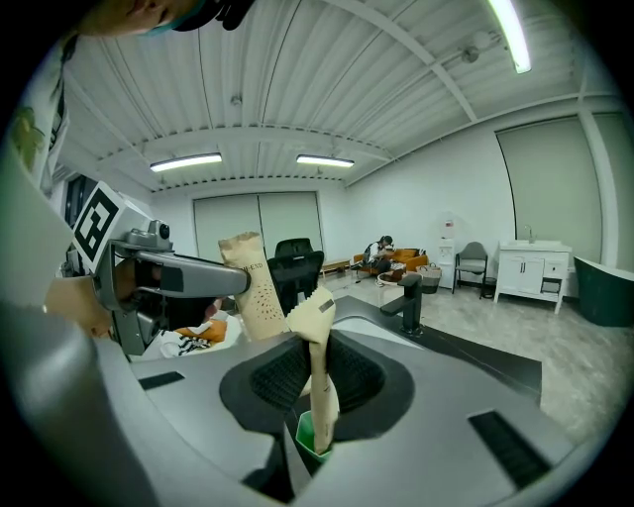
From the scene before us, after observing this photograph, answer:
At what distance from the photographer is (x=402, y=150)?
106.33 inches

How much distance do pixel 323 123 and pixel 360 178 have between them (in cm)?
245.0

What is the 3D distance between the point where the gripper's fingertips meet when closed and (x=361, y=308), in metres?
0.63

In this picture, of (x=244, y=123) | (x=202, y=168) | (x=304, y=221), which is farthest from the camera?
(x=304, y=221)

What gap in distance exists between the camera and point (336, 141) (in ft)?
7.95

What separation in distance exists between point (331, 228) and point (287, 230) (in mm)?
1399

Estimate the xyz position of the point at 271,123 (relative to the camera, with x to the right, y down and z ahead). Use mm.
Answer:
(-738, -2084, 1850)

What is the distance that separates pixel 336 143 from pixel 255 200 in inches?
104.44

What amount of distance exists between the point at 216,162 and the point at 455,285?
17.797 ft

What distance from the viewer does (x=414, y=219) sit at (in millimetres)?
3053

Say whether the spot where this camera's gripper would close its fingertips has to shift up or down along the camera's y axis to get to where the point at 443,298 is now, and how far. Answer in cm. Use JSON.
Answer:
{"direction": "down", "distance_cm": 65.1}

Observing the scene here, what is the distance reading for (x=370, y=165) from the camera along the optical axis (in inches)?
142.94

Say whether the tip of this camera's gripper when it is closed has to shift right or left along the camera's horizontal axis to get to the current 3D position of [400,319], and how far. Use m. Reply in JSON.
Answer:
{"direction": "right", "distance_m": 0.322}

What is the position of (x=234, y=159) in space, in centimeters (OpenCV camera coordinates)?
(-179.4, -203.1, 262.0)

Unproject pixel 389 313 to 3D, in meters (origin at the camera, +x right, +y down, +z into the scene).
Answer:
(0.188, 0.154, 0.361)

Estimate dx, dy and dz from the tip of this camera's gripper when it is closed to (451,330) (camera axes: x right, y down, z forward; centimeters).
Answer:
(153.4, 81.2, 117.8)

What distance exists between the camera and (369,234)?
4.42 metres

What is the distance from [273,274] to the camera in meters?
1.31

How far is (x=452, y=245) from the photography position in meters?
2.09

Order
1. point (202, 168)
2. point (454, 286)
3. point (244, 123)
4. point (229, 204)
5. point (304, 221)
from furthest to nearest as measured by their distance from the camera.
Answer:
1. point (304, 221)
2. point (229, 204)
3. point (202, 168)
4. point (454, 286)
5. point (244, 123)

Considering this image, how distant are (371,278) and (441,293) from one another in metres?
1.78

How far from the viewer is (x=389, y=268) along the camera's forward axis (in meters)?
3.08

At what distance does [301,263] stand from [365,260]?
265.6 cm

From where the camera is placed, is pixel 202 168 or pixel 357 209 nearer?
pixel 202 168

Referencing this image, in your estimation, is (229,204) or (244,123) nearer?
(244,123)

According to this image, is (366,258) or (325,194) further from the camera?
(325,194)

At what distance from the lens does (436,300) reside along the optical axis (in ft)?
6.51
